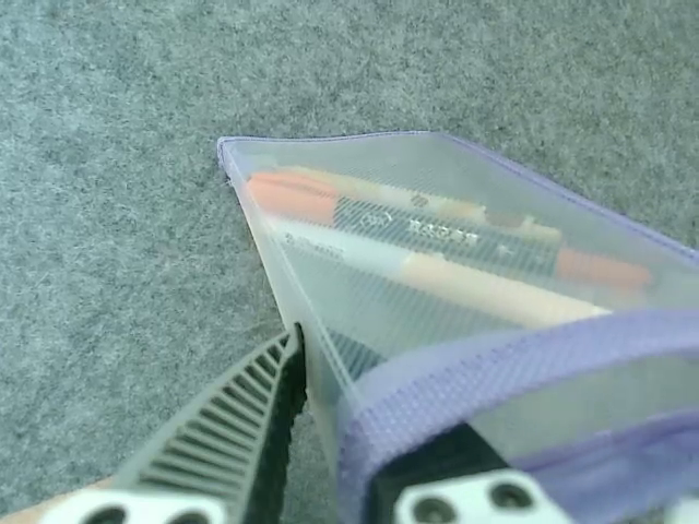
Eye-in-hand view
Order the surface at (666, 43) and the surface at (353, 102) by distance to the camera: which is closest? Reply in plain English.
It looks like the surface at (353, 102) is nearer.
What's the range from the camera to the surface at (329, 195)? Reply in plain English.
The surface at (329, 195) sits about 21.3 cm away.
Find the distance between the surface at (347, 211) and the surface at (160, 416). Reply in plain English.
About 14.5 cm apart.
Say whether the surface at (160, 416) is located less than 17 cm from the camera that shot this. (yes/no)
no
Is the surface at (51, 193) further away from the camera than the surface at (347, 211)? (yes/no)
yes
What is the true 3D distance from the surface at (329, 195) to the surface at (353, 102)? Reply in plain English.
My estimate is 8.7 cm.
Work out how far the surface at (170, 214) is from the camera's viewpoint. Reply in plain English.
That's 25.1 cm.
